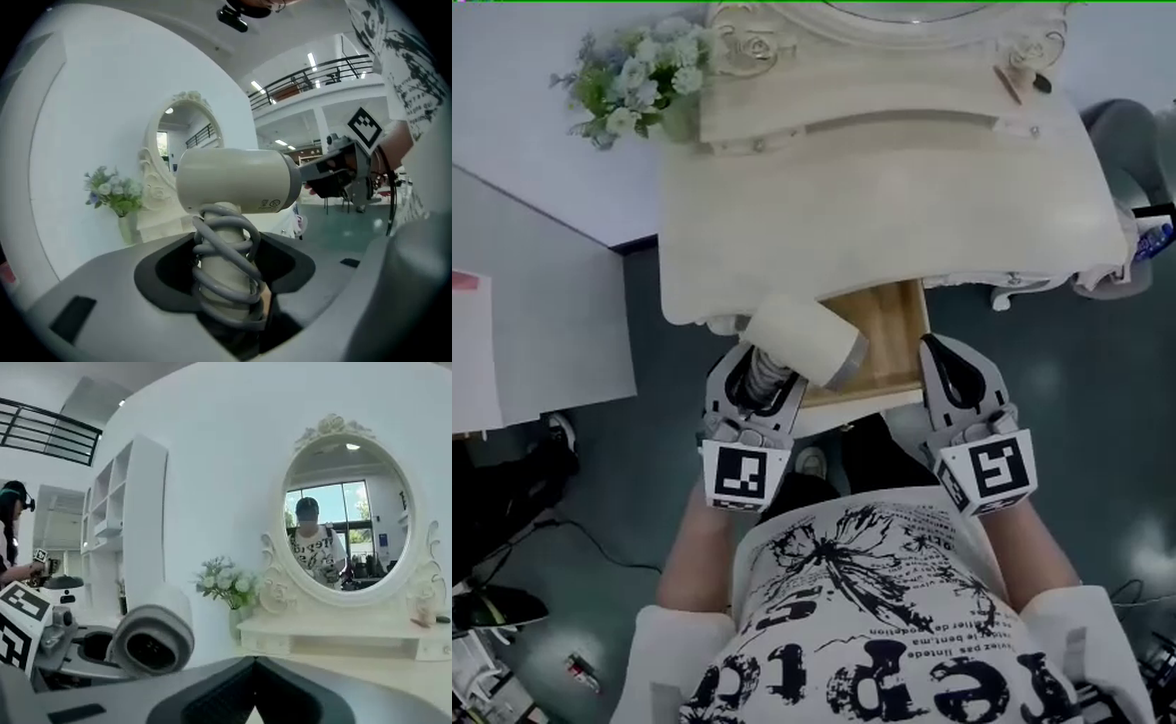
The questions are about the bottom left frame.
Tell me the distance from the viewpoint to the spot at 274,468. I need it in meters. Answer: About 0.661 meters
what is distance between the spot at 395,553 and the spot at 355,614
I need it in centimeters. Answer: About 25.2 centimeters
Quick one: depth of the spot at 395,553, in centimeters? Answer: About 40.1 centimeters
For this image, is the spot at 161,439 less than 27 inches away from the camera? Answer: No
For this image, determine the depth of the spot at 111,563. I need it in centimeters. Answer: About 127.4 centimeters
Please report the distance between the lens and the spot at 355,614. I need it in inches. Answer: About 16.7 inches
